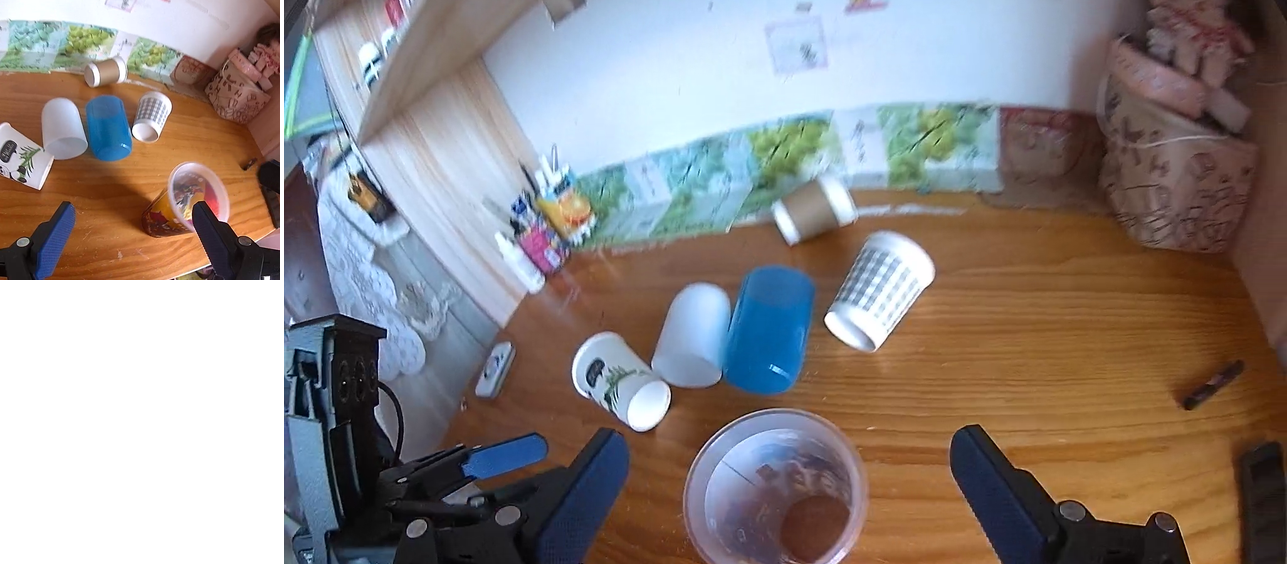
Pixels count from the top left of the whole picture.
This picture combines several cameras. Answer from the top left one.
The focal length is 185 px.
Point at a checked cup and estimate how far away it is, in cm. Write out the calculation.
Location: (151, 116)
Opposite edges: (136, 110), (165, 123)
Size in the image = sqrt((165 - 136)^2 + (123 - 110)^2) = 32 px
Real size ≈ 5.9 cm
Depth = focal length * real size / size in the image = 185 * 5.9 / 32 = 34.1 cm
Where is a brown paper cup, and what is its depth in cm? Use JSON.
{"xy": [106, 70], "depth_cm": 37.2}
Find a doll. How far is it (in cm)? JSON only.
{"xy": [272, 47], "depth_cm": 39.5}
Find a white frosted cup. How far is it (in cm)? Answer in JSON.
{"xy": [64, 129], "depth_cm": 24.5}
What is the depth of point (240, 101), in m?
0.513
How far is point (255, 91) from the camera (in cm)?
46.4
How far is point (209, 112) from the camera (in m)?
0.549
